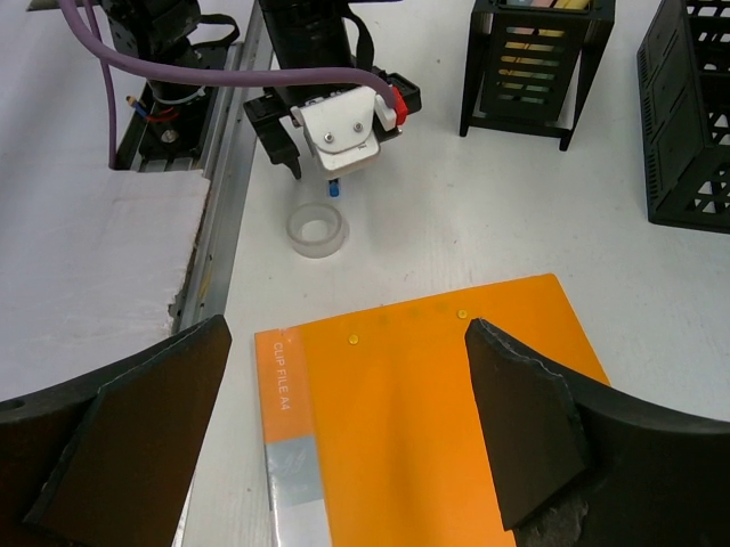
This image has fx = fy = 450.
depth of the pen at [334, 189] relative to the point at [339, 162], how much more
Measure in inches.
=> 5.9 inches
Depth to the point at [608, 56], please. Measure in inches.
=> 20.2 inches
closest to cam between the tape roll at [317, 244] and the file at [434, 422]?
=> the file
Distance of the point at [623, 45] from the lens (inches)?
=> 20.5 inches
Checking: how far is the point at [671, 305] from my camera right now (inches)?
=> 13.7 inches
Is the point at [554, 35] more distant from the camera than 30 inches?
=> no
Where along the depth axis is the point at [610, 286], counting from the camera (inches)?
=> 14.2 inches
